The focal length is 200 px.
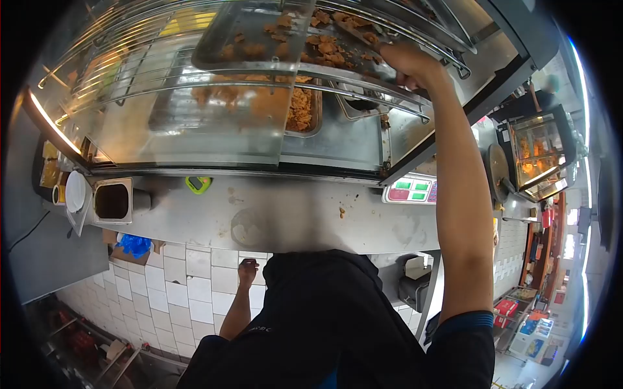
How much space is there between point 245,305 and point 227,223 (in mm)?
251

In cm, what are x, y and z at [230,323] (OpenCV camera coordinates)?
(-20.4, 32.2, 42.3)

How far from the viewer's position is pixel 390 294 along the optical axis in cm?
128.1

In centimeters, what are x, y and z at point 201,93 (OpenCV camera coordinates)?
(-24.6, -24.9, 36.4)

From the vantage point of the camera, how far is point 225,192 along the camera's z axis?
50.9 centimetres

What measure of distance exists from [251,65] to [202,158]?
24.6 centimetres

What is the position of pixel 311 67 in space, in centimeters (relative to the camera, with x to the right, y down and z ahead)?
(0.4, -16.4, 20.7)

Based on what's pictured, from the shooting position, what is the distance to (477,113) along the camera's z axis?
0.193 m

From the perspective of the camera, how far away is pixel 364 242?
586 mm

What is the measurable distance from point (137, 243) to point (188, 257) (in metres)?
0.395

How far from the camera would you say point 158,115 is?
33.2cm

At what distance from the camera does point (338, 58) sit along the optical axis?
255mm

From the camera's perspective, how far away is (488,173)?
0.732 meters

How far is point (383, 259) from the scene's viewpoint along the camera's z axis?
1.284 meters

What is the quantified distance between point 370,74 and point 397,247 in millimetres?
537

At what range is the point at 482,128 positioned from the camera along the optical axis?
0.770 meters
